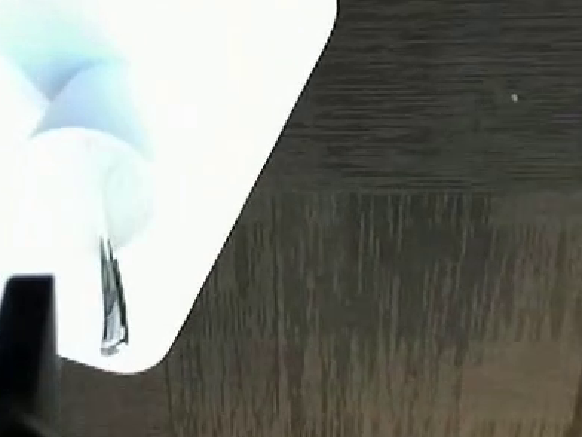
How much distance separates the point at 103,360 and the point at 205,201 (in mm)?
158

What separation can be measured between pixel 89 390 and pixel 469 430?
649mm

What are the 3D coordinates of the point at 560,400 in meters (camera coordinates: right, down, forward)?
(0.432, 0.297, 1.867)

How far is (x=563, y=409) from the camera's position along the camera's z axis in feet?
6.168

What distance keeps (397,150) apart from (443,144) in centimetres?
6.4

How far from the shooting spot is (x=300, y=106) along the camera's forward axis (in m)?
1.545

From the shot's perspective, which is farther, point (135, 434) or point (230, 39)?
point (135, 434)

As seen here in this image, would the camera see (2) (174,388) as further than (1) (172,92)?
Yes

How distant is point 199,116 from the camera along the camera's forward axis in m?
0.706

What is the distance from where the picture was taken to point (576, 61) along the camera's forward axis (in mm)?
1512

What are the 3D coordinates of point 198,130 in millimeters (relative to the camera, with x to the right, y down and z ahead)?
(-62, -58, 711)

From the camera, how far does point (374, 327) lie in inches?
70.21

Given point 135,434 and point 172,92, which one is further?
point 135,434

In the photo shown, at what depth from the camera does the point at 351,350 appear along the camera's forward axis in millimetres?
1813

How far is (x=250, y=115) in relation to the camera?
0.709 metres

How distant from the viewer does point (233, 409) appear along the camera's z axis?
1.892 meters

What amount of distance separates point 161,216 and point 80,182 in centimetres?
5.8

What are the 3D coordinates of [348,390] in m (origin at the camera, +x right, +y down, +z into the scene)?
(0.090, 0.287, 1.861)

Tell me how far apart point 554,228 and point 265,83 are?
1.056 m

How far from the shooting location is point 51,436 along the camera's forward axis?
113 millimetres

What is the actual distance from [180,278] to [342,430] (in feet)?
3.921
